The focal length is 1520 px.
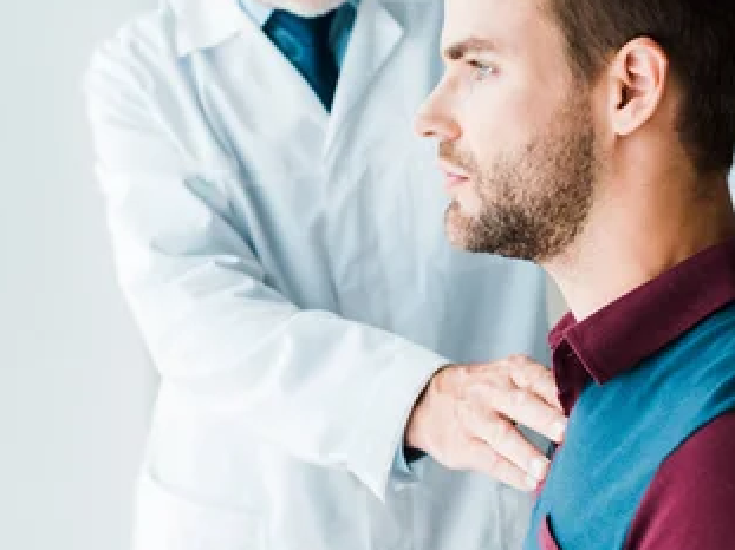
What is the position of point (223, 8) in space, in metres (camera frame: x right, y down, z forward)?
(-0.17, -0.31, 1.74)

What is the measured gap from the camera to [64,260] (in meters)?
2.42

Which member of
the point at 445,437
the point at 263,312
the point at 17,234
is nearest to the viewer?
the point at 445,437

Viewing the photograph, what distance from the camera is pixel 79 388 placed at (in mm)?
2456

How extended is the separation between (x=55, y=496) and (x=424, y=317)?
1.03 metres

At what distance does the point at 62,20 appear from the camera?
93.4 inches

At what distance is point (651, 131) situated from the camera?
3.49 ft

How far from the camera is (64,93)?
2.38m

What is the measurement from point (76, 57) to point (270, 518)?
101 cm

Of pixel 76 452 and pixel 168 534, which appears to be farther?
pixel 76 452

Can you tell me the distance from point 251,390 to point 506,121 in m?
0.52

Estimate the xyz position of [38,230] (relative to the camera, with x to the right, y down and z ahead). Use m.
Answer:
(-0.53, -0.07, 2.41)

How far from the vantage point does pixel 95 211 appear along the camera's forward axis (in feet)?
7.96

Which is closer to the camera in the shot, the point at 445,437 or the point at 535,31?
the point at 535,31

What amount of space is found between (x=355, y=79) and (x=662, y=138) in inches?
26.4

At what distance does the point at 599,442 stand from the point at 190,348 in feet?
2.10

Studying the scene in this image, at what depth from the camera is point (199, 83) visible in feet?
5.69

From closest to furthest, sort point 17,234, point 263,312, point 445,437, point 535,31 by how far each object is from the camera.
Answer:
1. point 535,31
2. point 445,437
3. point 263,312
4. point 17,234

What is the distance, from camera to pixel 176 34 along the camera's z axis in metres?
1.77

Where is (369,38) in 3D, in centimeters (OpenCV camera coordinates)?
(0, -27, 170)

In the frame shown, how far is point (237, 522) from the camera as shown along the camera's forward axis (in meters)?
1.68

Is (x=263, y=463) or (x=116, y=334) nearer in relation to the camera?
(x=263, y=463)

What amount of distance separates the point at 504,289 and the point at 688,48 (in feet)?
2.19
